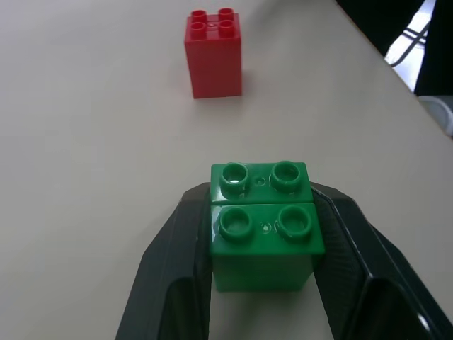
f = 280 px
A gripper closing on the green cube near (267, 246) needs an opening of about 30 mm.
The estimated depth of the red cube near (213, 35) from the camera is 151 mm.
In reality, the red cube near (213, 35) is 30 mm wide.
The overall length of the red cube near (213, 35) works out to 47 mm.
At its longest, the green cube near (267, 246) measures roughly 44 mm.
